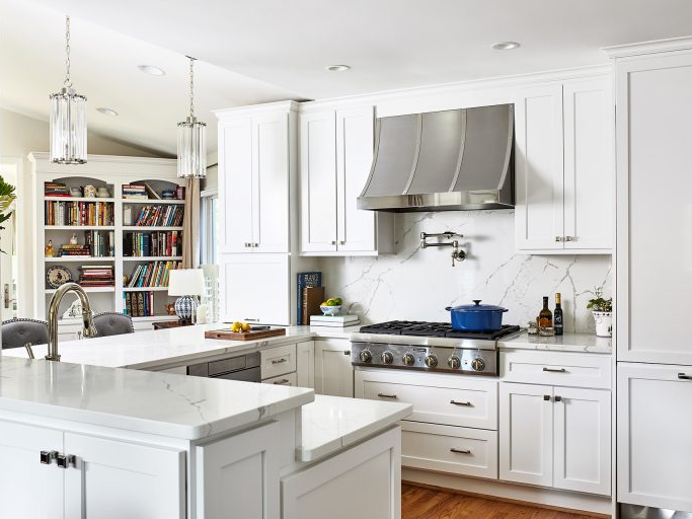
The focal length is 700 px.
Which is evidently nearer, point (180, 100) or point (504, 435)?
point (504, 435)

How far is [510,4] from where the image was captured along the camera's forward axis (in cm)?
305

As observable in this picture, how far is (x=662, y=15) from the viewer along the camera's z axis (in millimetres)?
3170

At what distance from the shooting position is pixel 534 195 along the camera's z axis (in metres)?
4.20

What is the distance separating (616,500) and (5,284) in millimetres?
6904

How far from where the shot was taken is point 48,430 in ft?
5.13

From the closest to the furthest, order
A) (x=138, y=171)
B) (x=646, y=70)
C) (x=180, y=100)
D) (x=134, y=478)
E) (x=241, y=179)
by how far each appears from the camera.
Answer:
1. (x=134, y=478)
2. (x=646, y=70)
3. (x=241, y=179)
4. (x=180, y=100)
5. (x=138, y=171)

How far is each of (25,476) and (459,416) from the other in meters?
2.91

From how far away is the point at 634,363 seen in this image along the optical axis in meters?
3.62

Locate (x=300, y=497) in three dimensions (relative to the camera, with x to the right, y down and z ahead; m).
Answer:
(-0.11, 0.57, 1.68)

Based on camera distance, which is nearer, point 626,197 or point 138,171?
point 626,197

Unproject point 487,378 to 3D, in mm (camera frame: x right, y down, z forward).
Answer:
(814, 683, 4033)

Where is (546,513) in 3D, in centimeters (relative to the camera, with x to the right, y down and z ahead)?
(111, 141, 390)

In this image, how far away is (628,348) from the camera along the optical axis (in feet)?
11.9

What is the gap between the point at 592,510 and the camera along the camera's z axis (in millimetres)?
3870

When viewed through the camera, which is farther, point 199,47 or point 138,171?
point 138,171

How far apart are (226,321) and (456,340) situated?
1.83m

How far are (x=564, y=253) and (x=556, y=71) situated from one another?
1.07 meters

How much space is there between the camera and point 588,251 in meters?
4.06

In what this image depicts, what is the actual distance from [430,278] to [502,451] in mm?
1307

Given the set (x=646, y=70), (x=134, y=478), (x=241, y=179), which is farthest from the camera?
(x=241, y=179)

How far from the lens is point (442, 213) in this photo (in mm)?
4797

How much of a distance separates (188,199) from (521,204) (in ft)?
15.0
